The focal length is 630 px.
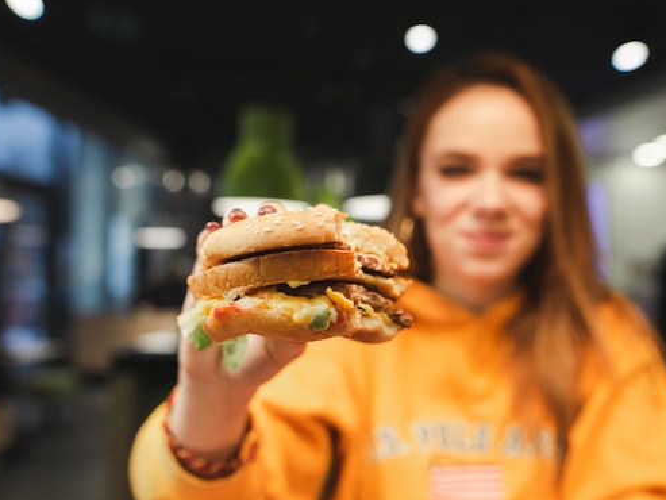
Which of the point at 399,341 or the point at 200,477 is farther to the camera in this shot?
the point at 399,341

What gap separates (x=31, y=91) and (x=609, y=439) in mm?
7113

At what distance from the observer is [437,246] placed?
1.27 meters

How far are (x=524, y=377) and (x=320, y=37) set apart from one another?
14.2 feet

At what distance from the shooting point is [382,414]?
1.37m

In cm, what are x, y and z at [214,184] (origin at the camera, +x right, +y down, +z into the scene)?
(-206, -114, 1090)

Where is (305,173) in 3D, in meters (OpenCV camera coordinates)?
(-0.45, -1.27, 10.52)

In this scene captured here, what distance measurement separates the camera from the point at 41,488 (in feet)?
16.5

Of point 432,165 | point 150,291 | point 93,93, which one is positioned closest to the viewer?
point 432,165

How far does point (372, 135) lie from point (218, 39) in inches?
68.8

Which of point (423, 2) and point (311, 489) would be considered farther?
point (423, 2)

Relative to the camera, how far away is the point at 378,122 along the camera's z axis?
591cm

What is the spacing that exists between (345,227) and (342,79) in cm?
592

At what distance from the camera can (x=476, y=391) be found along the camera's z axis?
140cm

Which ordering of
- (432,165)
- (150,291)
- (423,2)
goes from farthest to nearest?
(150,291) > (423,2) > (432,165)

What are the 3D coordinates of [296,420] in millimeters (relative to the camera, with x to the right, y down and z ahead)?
(-75, 350, 1303)

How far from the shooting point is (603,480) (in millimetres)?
1295

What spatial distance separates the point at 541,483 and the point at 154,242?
30.9 ft

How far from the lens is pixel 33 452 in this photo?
20.0 ft

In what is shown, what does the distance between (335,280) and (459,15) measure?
4.01 meters

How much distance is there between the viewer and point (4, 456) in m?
5.82

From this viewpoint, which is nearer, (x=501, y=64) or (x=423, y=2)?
(x=501, y=64)

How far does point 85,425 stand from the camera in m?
7.20
